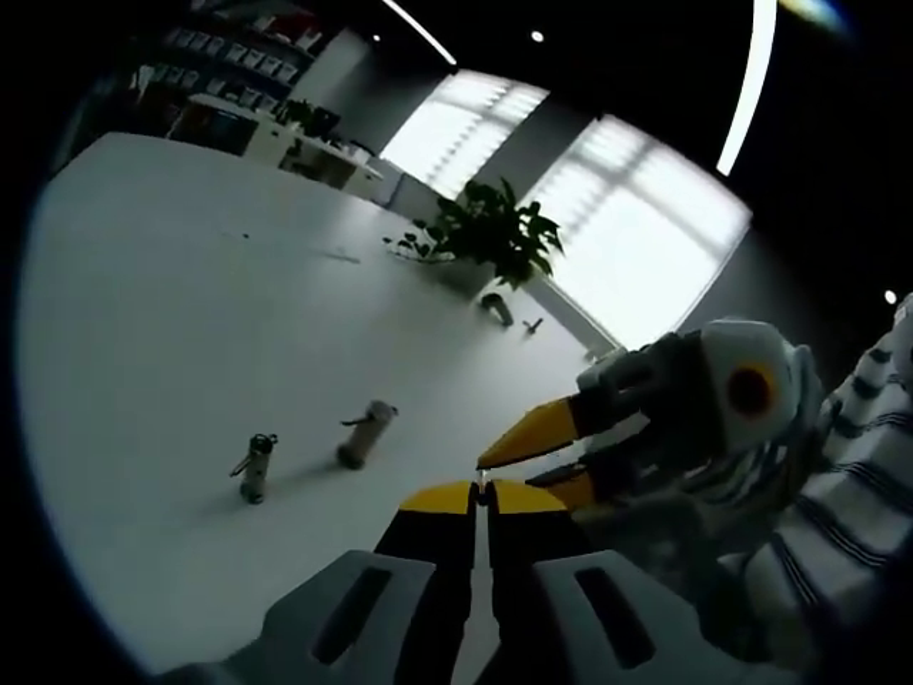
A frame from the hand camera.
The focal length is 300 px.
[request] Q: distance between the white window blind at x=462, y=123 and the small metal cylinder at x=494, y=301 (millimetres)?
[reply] 3244mm.
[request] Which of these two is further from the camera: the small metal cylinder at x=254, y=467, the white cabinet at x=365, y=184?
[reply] The white cabinet.
